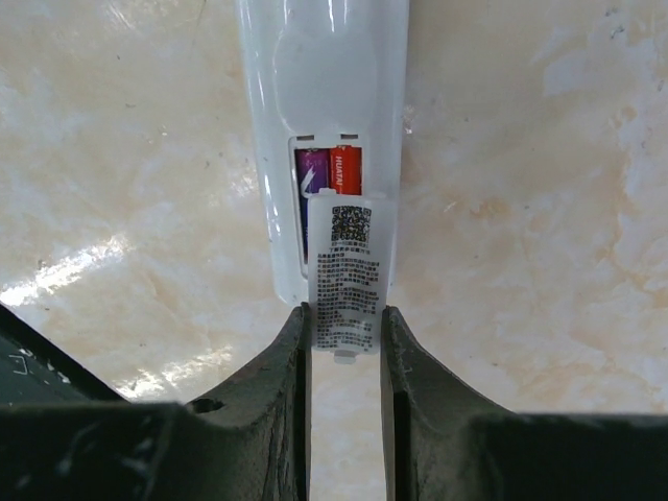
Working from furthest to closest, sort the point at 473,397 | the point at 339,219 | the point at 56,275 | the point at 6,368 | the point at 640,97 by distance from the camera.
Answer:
1. the point at 6,368
2. the point at 56,275
3. the point at 640,97
4. the point at 339,219
5. the point at 473,397

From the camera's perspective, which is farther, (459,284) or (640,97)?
(459,284)

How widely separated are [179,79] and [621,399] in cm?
28.7

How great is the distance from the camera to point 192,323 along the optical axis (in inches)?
8.40

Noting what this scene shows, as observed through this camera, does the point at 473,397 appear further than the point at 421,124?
No

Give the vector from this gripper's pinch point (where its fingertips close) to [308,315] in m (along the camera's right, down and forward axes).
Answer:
(-0.013, -0.002, -0.016)

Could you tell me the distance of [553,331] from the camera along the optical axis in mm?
222

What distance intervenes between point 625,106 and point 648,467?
0.164 meters

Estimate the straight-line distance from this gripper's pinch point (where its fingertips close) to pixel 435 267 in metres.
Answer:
0.063

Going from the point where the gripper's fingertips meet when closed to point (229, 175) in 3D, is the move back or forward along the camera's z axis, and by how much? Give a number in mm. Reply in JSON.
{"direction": "forward", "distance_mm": 21}

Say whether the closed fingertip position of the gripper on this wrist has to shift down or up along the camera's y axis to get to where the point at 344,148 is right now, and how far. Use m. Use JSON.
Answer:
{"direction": "up", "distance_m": 0.053}

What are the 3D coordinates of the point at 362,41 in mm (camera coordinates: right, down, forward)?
(8, -58, 125)

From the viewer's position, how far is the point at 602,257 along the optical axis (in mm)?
195

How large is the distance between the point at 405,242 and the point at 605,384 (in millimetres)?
162

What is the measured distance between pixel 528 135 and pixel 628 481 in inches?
6.00

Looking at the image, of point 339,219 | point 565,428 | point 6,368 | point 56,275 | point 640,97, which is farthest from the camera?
point 6,368

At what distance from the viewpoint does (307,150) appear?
0.141 metres

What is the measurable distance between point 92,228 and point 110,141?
0.039 metres

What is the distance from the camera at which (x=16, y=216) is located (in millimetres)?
179

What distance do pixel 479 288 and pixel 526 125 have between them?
0.077 meters

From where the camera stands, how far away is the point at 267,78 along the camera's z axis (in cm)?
13.0

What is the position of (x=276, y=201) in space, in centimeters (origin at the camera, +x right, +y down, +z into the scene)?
(-1.9, -1.6, 15.4)

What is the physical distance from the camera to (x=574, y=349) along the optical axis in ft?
0.757

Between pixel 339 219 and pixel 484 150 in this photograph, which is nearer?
pixel 339 219

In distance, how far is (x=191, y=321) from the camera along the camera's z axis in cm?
21.3

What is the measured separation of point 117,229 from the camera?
0.599 ft

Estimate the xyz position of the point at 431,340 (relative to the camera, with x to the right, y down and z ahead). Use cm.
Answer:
(4.9, 4.5, 22.4)
